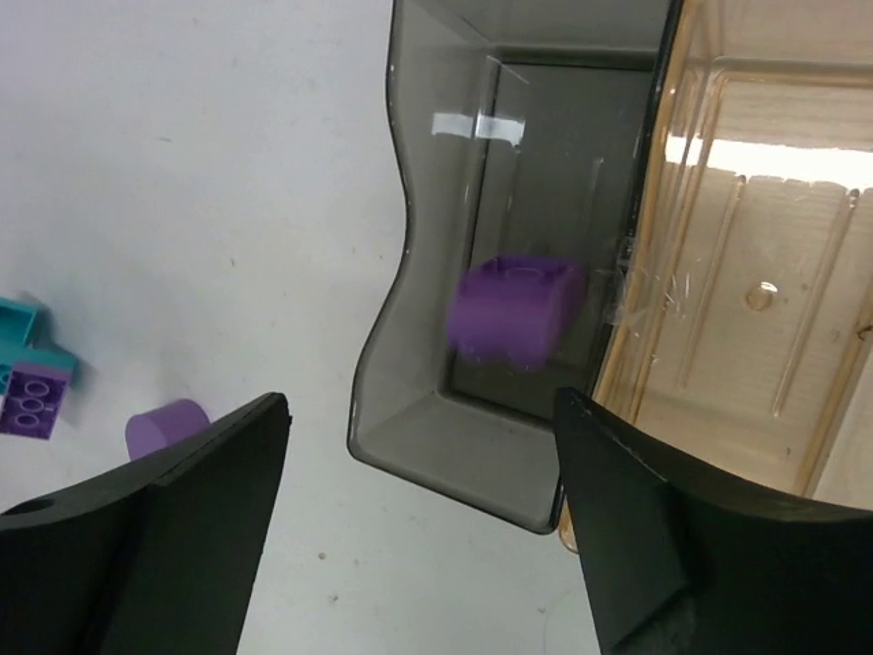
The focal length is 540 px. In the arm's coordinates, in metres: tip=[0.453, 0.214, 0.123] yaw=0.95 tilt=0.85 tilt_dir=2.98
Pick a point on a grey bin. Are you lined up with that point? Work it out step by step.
Grey bin: at (520, 96)
Where the gripper would land if lowered straight down: (521, 351)
Offset right in the image: about 0.003 m
Offset up in the image: about 0.099 m
Image right, in the arm's axes = (cos(yaw), sin(yaw)) = (cos(0.95), sin(0.95)) = (0.582, 0.813)
Image up, in the arm's axes = (-sin(yaw), cos(yaw)) = (-0.813, 0.582)
Move = offset right * image right + offset up * image up = 0.003 * (0.582, 0.813) + 0.099 * (-0.813, 0.582) = (-0.079, 0.060) m
Goal = tip + move = (0.453, 0.214) + (-0.079, 0.060) = (0.374, 0.274) m
Length of the move = sqrt((-0.079)^2 + 0.060^2) = 0.099 m
Lined up (within 0.02 m)? 0.099 >= 0.02, so no
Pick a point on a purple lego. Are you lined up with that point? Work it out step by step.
Purple lego: at (37, 388)
Where the gripper would land if lowered straight down: (521, 351)
Offset right in the image: about -0.320 m
Offset up in the image: about -0.041 m
Image right, in the arm's axes = (cos(yaw), sin(yaw)) = (cos(0.95), sin(0.95)) = (0.582, 0.813)
Image up, in the arm's axes = (-sin(yaw), cos(yaw)) = (-0.813, 0.582)
Move = offset right * image right + offset up * image up = -0.320 * (0.582, 0.813) + (-0.041) * (-0.813, 0.582) = (-0.153, -0.284) m
Goal = tip + move = (0.453, 0.214) + (-0.153, -0.284) = (0.300, -0.070) m
Length of the move = sqrt((-0.153)^2 + (-0.284)^2) = 0.323 m
Lined up (within 0.02 m)? 0.323 >= 0.02, so no
